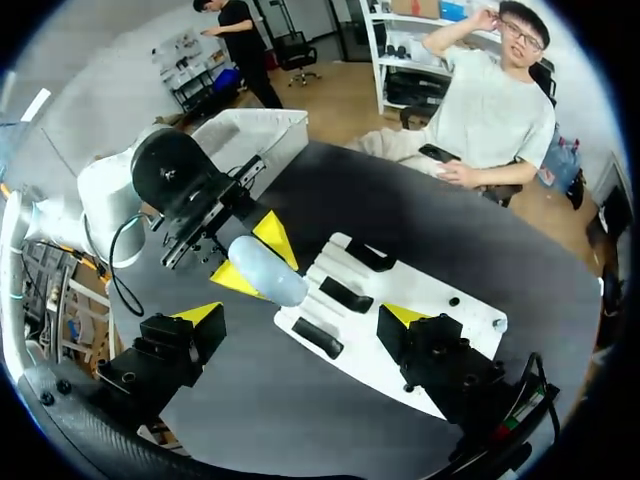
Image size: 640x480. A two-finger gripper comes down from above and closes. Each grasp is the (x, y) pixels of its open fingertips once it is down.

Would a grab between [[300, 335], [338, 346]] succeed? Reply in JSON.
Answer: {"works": false, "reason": "too_narrow"}

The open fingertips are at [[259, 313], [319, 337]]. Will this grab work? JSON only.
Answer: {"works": false, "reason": "finger_hits_object"}

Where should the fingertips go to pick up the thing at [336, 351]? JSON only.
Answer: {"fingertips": [[310, 352], [330, 324]]}

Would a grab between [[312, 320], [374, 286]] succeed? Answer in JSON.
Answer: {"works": false, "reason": "blocked"}

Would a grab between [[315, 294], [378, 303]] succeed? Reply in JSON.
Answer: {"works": true}

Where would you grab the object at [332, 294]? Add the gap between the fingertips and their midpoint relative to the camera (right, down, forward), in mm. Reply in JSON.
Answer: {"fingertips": [[337, 312], [355, 284]], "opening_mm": 43, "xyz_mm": [48, 81, 253]}

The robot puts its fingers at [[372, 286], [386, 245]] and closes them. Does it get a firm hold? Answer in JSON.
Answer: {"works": true}

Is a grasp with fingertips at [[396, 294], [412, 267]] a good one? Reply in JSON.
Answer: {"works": false, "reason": "misses"}

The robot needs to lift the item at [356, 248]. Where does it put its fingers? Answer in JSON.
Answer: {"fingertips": [[361, 273], [378, 248]]}

